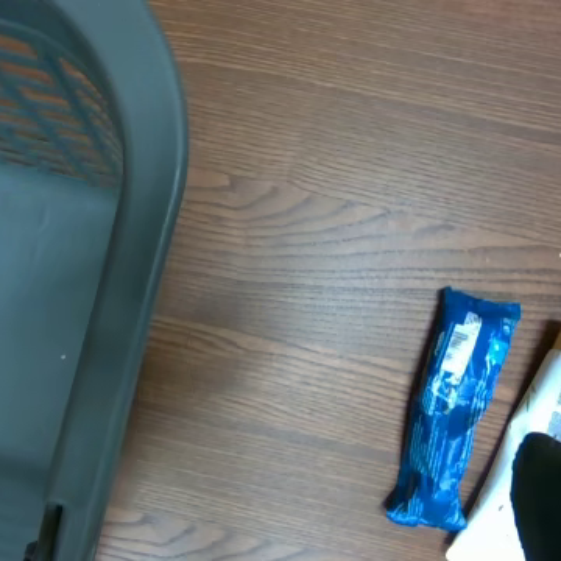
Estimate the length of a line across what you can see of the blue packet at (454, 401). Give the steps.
Real size ≈ 17.8 cm
Endpoints: (423, 523), (481, 300)
Size in pixels = √((481 − 423)² + (523 − 300)²) = 230 px
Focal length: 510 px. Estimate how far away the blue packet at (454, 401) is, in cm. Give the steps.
Distance = focal length × real size ÷ size in pixels = 510 × 17.8 ÷ 230 = 39.5 cm
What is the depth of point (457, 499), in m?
0.38
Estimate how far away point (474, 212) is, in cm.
41.3
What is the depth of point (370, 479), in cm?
41.2
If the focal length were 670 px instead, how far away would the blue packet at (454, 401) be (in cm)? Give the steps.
Distance = focal length × real size ÷ size in pixels = 670 × 17.8 ÷ 230 = 51.9 cm
